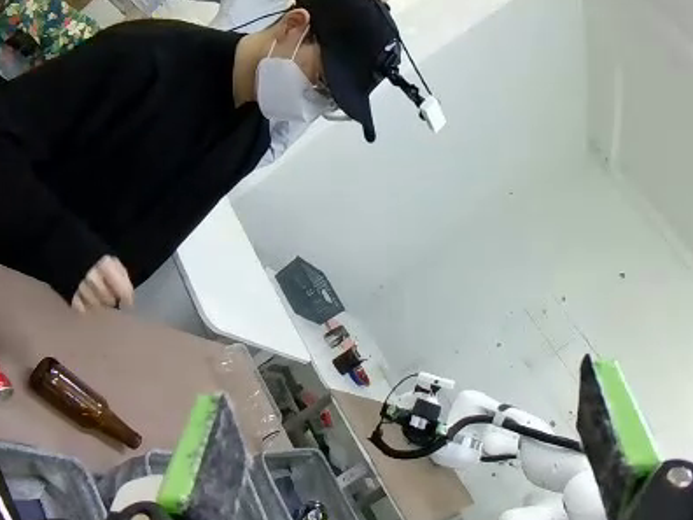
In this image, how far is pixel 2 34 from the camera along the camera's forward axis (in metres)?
1.97

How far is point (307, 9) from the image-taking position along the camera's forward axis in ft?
3.02

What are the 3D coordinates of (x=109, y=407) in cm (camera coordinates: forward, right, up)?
(93.8, -37.4, -23.3)

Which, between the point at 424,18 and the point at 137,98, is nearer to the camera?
the point at 137,98

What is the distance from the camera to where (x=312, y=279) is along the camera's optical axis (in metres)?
2.54

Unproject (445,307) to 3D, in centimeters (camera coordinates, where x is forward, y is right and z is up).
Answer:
(370.8, 58.0, -28.2)

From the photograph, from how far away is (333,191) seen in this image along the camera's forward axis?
285.2cm

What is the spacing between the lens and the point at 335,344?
100.18 inches

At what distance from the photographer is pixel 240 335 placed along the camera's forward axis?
163.1cm

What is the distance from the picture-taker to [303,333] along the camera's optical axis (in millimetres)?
2380

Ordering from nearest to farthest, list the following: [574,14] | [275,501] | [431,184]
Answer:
[275,501], [574,14], [431,184]

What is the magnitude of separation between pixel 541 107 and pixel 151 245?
241.8 centimetres

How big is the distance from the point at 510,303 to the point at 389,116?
151.2cm

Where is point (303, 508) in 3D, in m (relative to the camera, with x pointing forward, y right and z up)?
(1.218, -0.091, -0.503)

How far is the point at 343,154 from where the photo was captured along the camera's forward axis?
2658 mm

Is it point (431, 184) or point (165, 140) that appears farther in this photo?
point (431, 184)

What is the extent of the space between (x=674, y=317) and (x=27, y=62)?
3431mm

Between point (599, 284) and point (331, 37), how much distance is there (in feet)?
9.62

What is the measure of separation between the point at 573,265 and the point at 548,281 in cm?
16.9

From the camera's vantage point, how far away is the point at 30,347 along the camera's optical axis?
0.85 m

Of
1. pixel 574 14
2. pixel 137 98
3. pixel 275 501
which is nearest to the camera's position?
pixel 137 98

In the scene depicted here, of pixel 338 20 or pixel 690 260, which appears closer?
pixel 338 20

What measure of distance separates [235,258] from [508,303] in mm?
2053
